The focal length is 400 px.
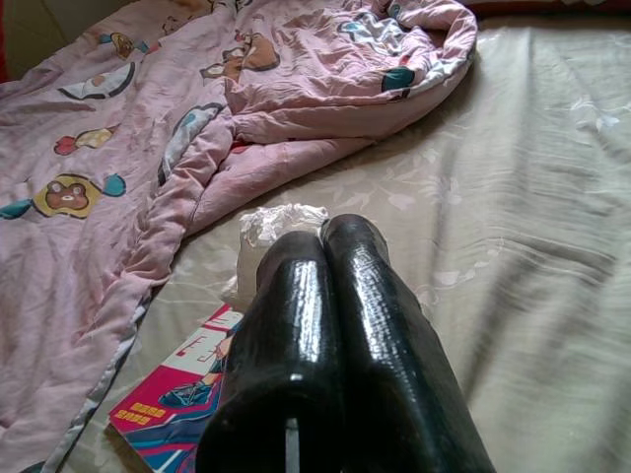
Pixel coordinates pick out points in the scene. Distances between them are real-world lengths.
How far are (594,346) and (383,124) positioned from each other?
13.53 inches

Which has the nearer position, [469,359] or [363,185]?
[469,359]

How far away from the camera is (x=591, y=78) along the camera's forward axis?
566mm

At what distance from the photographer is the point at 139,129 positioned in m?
0.577

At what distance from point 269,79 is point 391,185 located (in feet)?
1.226

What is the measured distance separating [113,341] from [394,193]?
0.320 meters

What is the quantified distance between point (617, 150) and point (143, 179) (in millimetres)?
561

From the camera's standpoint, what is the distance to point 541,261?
34.8 centimetres

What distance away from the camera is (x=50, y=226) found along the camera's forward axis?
1.418ft

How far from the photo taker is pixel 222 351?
320mm

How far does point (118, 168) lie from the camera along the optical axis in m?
0.514

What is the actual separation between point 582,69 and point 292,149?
1.515 feet

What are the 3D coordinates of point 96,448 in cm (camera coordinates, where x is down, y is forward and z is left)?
(15.4, 28.3, 15.6)

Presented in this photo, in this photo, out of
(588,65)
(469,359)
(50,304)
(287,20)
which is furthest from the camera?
(287,20)

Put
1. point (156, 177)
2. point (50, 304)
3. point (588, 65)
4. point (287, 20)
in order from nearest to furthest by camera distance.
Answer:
1. point (50, 304)
2. point (156, 177)
3. point (588, 65)
4. point (287, 20)

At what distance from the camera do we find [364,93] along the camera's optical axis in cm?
52.4

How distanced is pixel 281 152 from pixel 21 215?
0.305 metres

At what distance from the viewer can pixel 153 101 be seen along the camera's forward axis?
27.35 inches

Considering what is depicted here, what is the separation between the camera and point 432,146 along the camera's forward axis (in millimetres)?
510

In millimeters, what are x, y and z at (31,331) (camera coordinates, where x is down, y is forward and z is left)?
(85, 346, 248)

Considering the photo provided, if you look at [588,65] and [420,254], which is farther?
[588,65]

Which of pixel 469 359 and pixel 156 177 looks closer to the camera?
pixel 469 359

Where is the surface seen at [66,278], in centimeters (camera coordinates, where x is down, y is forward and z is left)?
(4.3, 38.6, 24.2)
